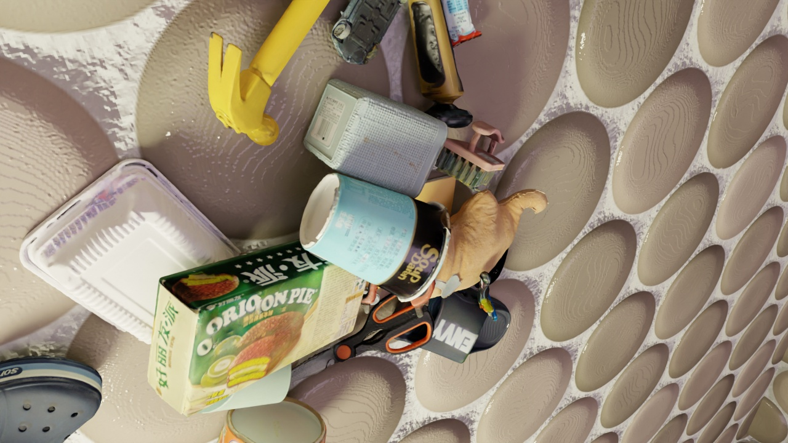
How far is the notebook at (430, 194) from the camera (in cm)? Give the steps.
Endpoints: (448, 176), (375, 290)
Physical span ≈ 17.3 cm
Span in pixels = √((448 - 375)² + (290 - 176)²) = 135 px
Focal length ≈ 560 px
Depth = focal length · physical span / span in pixels = 560 · 17.3 / 135 = 71.8 cm
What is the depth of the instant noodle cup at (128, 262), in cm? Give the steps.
Endpoints: (34, 228), (150, 343)
Physical span ≈ 15.2 cm
Span in pixels = √((150 - 34)² + (343 - 228)²) = 163 px
Depth = focal length · physical span / span in pixels = 560 · 15.2 / 163 = 52.2 cm
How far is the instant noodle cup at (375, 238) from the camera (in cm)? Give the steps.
Endpoints: (302, 214), (445, 258)
Physical span ≈ 14.7 cm
Span in pixels = √((445 - 302)² + (258 - 214)²) = 150 px
Depth = focal length · physical span / span in pixels = 560 · 14.7 / 150 = 54.9 cm
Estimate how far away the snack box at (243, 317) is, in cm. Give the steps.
Endpoints: (151, 386), (363, 280)
Physical span ≈ 23.9 cm
Span in pixels = √((363 - 151)² + (386 - 280)²) = 237 px
Depth = focal length · physical span / span in pixels = 560 · 23.9 / 237 = 56.5 cm
